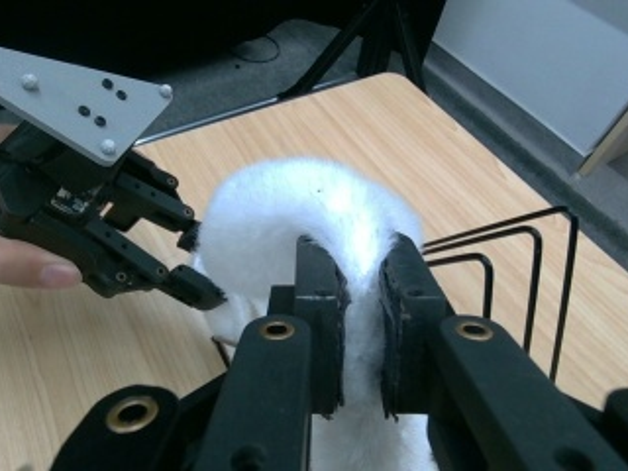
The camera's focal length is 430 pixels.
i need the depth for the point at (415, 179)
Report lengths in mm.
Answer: 449 millimetres
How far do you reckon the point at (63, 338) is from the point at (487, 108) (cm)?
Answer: 153 centimetres
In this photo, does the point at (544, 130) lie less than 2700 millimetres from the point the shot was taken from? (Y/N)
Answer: Y
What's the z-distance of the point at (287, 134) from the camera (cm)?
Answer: 47 centimetres
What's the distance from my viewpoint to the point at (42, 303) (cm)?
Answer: 33 centimetres
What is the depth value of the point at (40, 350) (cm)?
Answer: 31 centimetres
